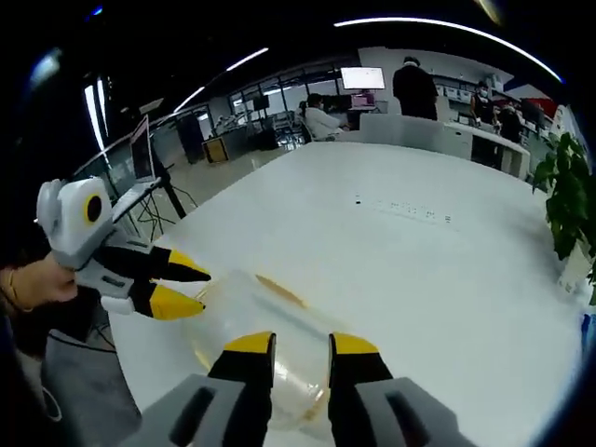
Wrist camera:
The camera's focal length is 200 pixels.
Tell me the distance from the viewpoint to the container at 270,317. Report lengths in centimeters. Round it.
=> ~25 cm
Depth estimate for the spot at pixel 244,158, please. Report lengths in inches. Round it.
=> ~159 in
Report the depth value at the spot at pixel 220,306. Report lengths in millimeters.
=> ~272 mm
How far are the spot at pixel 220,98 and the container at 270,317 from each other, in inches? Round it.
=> ~269 in
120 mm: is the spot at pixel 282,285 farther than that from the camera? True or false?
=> True
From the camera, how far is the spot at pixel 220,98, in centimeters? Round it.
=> ~468 cm
